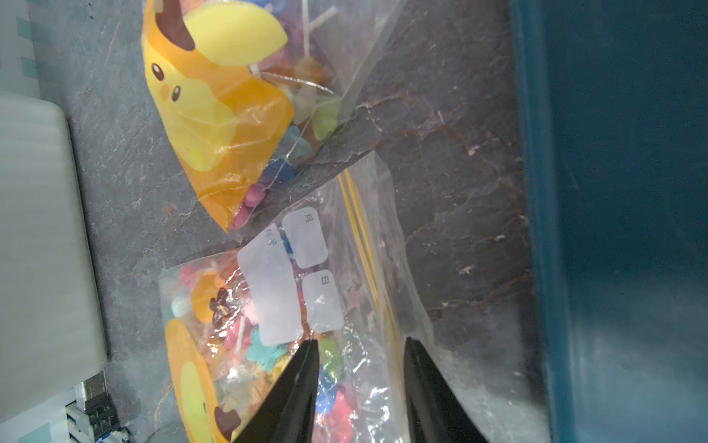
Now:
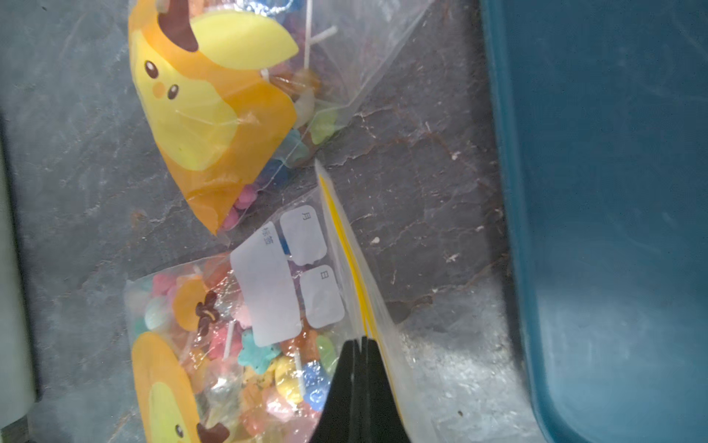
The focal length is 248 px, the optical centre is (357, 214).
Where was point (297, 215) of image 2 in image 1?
[299, 217]
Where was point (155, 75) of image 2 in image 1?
[161, 77]
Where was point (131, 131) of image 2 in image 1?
[161, 129]
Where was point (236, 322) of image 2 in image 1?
[246, 319]
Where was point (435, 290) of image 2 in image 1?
[445, 304]
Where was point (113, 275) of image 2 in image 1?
[154, 262]
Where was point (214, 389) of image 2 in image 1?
[227, 379]
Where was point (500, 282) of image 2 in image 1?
[522, 303]
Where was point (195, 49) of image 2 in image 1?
[192, 47]
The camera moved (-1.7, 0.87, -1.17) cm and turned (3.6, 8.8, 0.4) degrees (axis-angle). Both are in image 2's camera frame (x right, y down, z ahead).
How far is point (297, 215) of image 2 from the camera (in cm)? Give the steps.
Same point in image 1: (299, 217)
Lens distortion: small
With the camera's turn undone = (299, 217) rotated by (-3.6, -8.8, -0.4) degrees = (257, 234)
Shift in x = 257 - 297 = -40 px
Pixels from centre = 257 - 357 = -100 px
Depth = (focal length * move right - pixels from centre * move ahead) / shift = (248 * (-1.7) - (-100) * (-1.17)) / (-40) = (-421.6 - 117) / (-40) = -538.6 / (-40) = 13.5 cm
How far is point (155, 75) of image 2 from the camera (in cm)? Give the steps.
Same point in image 1: (161, 77)
Lens distortion: small, but non-square pixels can throw off triangulation
Depth by eye ~ 12.6 cm
